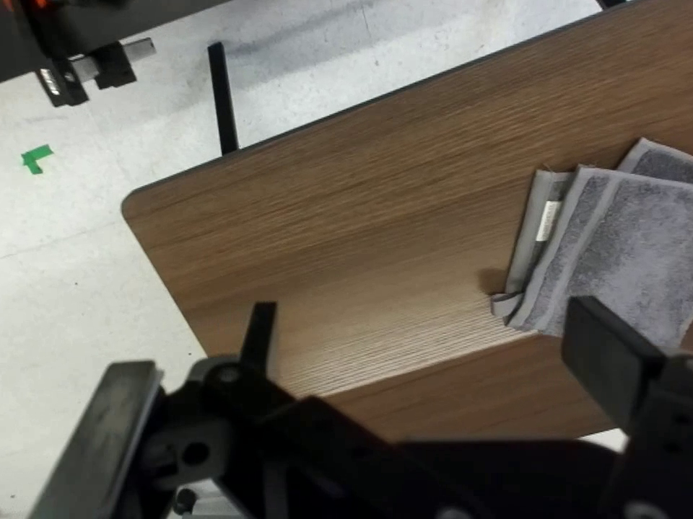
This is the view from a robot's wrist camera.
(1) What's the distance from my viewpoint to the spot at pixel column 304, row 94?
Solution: Approx. 1.189 metres
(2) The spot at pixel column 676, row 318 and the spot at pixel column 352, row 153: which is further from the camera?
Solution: The spot at pixel column 676, row 318
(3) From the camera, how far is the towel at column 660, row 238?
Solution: Approx. 0.511 metres
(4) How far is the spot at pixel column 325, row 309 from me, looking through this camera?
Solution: Approx. 0.555 metres
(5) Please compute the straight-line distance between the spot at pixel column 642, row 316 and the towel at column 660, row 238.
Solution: Approx. 0.093 metres
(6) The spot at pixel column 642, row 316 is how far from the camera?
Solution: Approx. 0.558 metres
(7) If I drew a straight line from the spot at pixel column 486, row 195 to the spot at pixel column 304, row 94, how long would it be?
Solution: Approx. 0.792 metres
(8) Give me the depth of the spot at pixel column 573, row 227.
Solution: Approx. 0.502 metres
